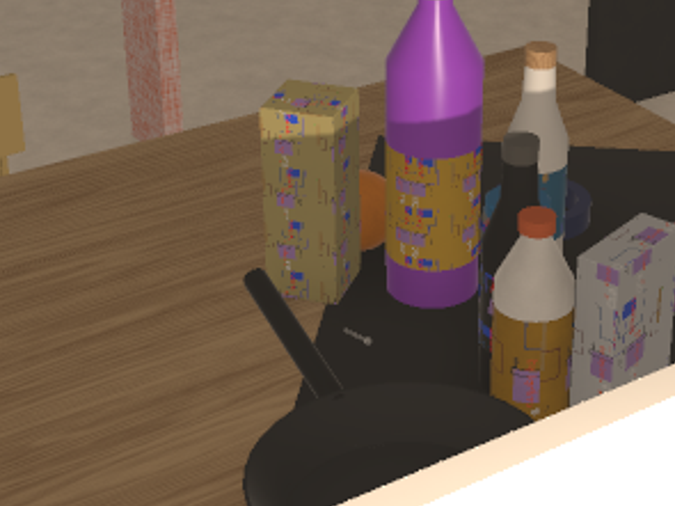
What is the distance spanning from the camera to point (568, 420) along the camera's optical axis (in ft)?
2.29

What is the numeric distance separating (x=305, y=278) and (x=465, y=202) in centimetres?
16.8

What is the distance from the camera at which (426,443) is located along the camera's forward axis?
130.8 cm

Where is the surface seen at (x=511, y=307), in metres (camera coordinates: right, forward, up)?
(0.137, 1.255, -0.044)

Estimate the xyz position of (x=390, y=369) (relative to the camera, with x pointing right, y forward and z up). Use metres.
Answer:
(0.046, 1.410, -0.102)

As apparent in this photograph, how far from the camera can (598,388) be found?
1.29 metres

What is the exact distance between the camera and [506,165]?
1282 millimetres

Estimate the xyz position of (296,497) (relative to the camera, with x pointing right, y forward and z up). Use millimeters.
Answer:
(-30, 1253, -188)

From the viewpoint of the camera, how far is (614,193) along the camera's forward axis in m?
1.69

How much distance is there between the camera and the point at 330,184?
1445 millimetres

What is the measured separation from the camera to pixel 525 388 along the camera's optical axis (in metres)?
1.28

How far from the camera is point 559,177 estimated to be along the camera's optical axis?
149.2cm

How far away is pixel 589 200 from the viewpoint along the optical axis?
1.63 m

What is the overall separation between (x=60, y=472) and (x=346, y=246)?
0.35m
